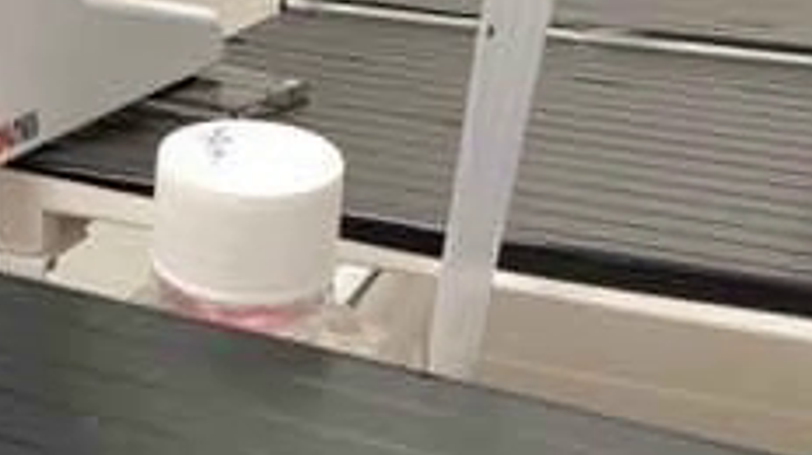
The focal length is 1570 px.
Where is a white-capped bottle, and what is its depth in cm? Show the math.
Pixel: (253, 215)
Edge pixels: (264, 330), (280, 124)
Size in the image = √((280 − 264)² + (330 − 124)²) = 207 px
Actual size ≈ 3.6 cm
Distance from the camera = focal length × actual size / size in the image = 1570 × 3.6 / 207 = 27.3 cm
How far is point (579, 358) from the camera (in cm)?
28.4
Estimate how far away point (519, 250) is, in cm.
28.2
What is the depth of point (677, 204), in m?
0.301
